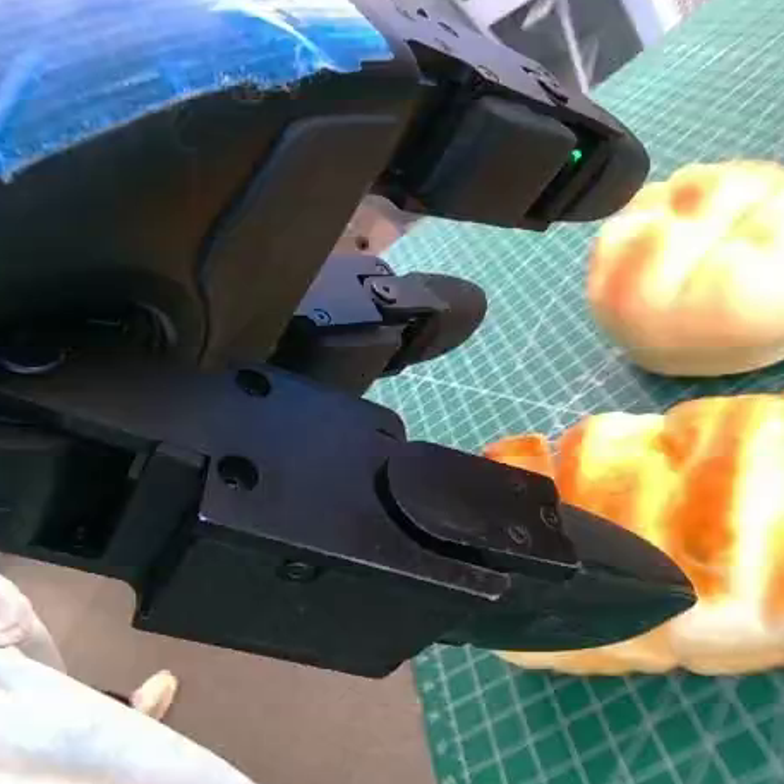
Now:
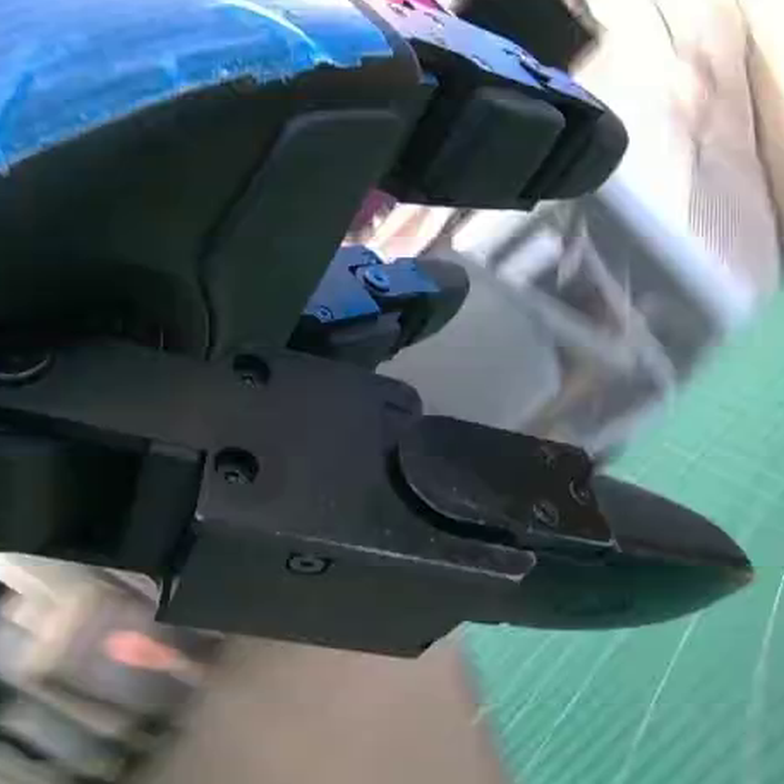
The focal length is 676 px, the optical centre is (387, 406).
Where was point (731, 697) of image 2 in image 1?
[535, 296]
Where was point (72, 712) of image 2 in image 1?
out of view
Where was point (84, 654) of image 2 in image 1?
out of view
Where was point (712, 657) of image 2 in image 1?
[532, 275]
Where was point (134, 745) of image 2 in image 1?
hidden
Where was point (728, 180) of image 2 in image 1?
out of view
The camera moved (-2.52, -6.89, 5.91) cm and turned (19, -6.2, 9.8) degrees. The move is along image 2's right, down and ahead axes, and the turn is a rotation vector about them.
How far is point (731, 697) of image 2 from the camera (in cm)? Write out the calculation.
Match in image 1: (535, 296)
Lens distortion: small
With the camera's turn undone = (535, 296) rotated by (-19, 6.2, -9.8) degrees = (611, 491)
Disparity in y = 491 − 697 = -206 px
Pixels from centre = 491 − 406 = 85 px
Depth = (focal length × move down − pixels from centre × move ahead) ÷ disparity = (676 × (-6.89) − 85 × 5.91) ÷ (-206) = (-4657.64 − 502.35) ÷ (-206) = -5159.99 ÷ (-206) = 25.0 cm
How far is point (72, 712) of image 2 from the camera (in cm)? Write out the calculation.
Match in image 1: out of view, so can't triangulate
Depth by eye ≈ 265.0 cm
